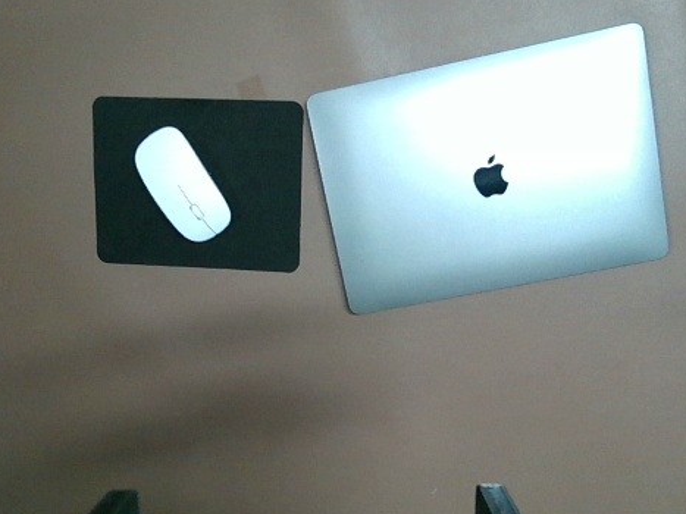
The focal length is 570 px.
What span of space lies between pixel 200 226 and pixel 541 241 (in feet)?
1.057

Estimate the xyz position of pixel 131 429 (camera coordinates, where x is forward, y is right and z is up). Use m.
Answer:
(0.598, -0.226, -0.184)

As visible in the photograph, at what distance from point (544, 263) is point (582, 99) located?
5.96 inches

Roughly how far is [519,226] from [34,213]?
0.479m

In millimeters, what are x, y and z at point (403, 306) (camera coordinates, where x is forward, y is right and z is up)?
(555, 59, -49)

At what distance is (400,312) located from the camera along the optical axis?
1.826 ft

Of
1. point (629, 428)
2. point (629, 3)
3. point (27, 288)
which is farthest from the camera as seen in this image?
point (27, 288)

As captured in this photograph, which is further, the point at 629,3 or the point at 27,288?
the point at 27,288

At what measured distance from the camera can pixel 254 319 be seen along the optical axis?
571 mm

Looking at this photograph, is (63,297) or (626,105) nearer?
(626,105)

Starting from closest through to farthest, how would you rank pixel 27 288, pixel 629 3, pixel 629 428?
pixel 629 3
pixel 629 428
pixel 27 288

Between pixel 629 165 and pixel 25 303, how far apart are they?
61.0cm

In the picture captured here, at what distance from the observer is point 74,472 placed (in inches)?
24.02

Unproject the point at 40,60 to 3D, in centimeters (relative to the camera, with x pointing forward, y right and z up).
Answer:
(55.8, -29.3, 18.9)

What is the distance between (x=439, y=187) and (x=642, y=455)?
337mm

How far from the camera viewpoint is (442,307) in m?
0.553

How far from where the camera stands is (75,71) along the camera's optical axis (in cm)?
55.6

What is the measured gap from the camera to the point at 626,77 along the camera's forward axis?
0.508m

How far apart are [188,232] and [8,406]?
0.951ft

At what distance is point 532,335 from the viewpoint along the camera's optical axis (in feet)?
1.799

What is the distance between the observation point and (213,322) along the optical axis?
575 millimetres

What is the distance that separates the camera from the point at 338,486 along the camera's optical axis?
0.586m
